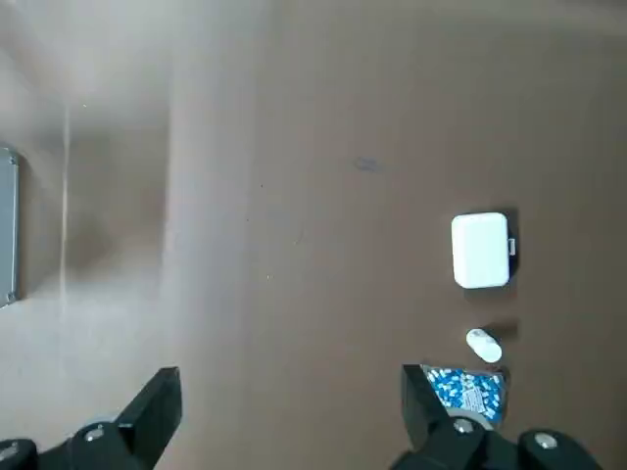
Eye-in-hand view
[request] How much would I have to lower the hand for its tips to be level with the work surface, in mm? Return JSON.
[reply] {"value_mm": 434}
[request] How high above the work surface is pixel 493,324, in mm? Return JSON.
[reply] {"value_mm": 0}
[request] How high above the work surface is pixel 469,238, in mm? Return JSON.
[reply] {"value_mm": 38}
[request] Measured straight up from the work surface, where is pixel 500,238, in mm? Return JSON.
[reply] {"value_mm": 39}
